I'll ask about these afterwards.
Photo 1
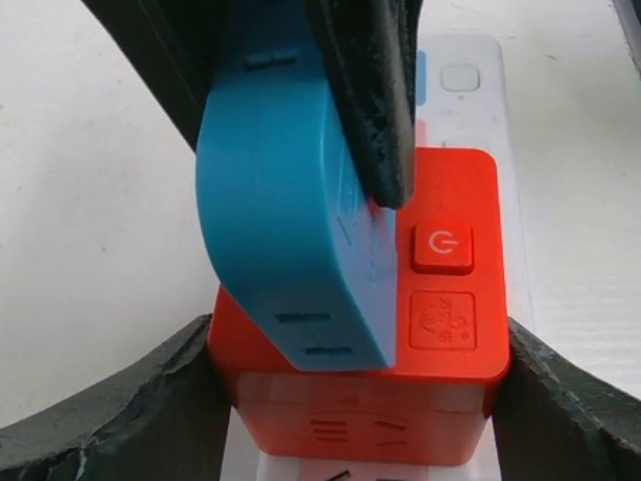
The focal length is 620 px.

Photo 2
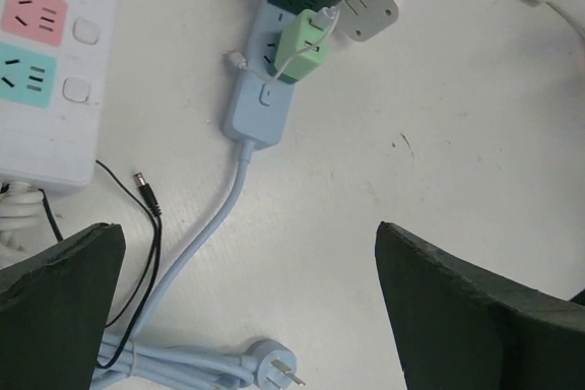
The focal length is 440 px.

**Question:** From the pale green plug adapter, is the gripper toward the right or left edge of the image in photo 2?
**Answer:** left

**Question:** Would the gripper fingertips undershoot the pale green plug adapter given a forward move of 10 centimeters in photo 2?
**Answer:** yes

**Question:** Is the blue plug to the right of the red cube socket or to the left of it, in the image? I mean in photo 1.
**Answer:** left

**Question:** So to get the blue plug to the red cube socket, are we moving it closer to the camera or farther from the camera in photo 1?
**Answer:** farther

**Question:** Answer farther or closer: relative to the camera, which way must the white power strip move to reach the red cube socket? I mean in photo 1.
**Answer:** closer

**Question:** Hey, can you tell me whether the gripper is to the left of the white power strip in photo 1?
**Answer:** yes

